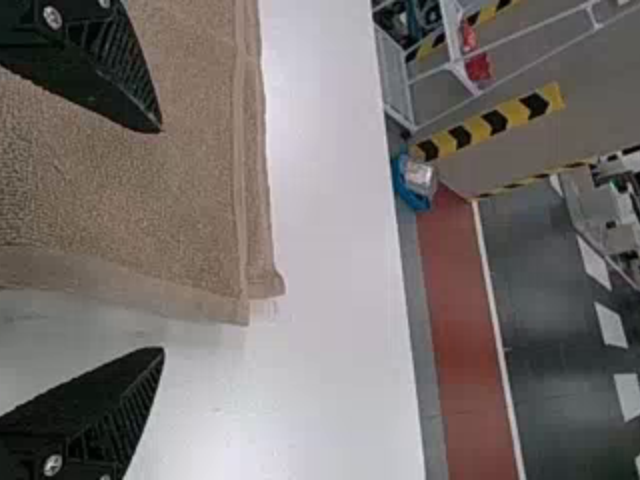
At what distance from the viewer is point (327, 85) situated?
43.5 centimetres

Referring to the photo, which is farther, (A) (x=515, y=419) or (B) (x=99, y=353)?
(A) (x=515, y=419)

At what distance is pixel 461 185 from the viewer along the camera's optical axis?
2.700 metres

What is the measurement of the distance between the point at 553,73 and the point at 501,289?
5.184 feet

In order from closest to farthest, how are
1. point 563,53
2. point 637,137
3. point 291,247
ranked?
point 291,247 < point 563,53 < point 637,137

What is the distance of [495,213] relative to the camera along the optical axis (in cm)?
338.8

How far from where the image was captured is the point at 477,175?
2589 millimetres

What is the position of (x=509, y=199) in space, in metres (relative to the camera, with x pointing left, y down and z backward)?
(-1.684, -0.365, -3.804)

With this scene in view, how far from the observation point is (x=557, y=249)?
15.611 feet

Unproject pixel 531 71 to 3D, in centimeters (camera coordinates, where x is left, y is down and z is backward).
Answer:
(-99.4, -79.7, -199.7)

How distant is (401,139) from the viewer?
2.381 m

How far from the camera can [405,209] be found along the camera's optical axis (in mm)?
2217

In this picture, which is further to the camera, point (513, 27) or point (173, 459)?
point (513, 27)

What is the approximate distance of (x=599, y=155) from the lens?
2.378 m

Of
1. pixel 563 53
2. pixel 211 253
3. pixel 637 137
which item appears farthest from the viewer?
pixel 637 137

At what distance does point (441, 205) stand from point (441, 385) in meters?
1.061

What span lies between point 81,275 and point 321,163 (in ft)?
0.769

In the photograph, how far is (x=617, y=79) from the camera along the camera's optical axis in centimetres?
178.9

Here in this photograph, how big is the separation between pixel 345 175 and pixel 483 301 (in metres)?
2.552

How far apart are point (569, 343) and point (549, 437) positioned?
4.595ft

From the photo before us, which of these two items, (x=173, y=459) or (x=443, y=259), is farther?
(x=443, y=259)

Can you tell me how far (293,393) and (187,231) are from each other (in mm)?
129

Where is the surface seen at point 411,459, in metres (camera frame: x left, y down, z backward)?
(-0.078, 0.188, -0.370)
